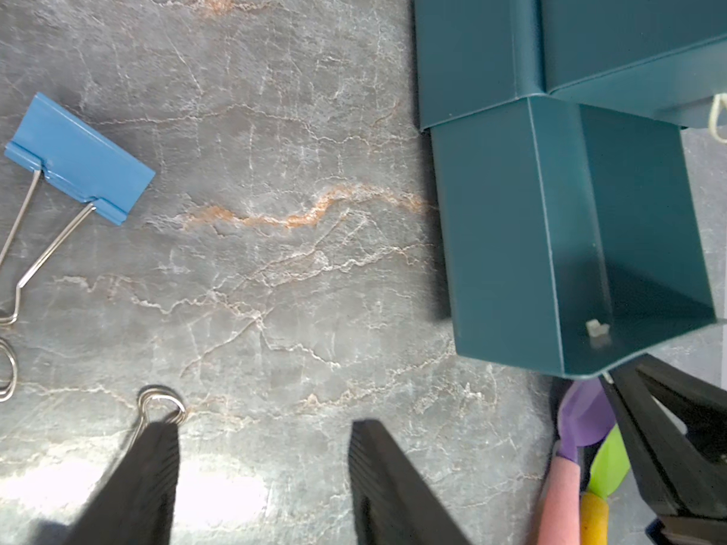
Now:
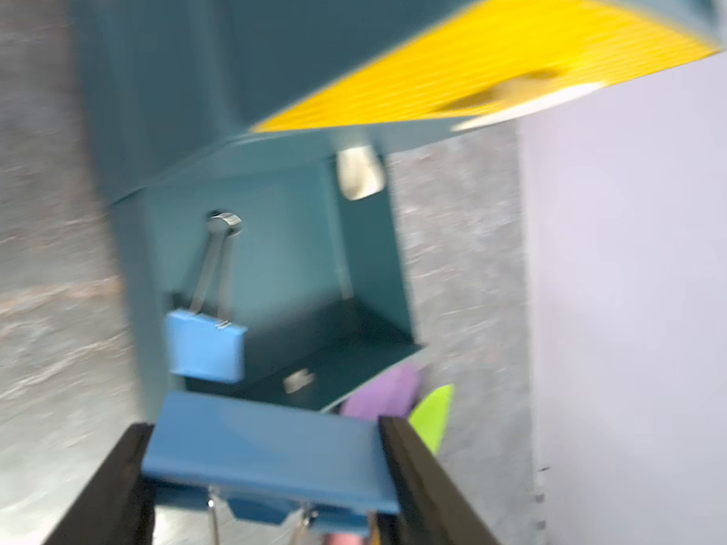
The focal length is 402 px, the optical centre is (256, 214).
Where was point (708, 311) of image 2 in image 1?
out of view
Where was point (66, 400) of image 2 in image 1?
[375, 288]
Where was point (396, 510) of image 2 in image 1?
on the gripper
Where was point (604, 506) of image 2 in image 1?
out of view
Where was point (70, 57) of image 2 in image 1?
out of view
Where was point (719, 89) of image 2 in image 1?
out of view
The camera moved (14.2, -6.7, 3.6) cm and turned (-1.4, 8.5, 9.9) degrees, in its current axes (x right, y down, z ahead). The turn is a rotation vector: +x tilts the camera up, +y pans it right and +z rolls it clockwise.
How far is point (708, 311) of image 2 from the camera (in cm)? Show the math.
Same point in image 1: out of view, so can't triangulate
Estimated depth: about 46.1 cm
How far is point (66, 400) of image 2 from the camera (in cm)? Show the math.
Same point in image 1: (375, 288)
Lens distortion: small, but non-square pixels can throw off triangulation
Estimated depth: about 21.4 cm
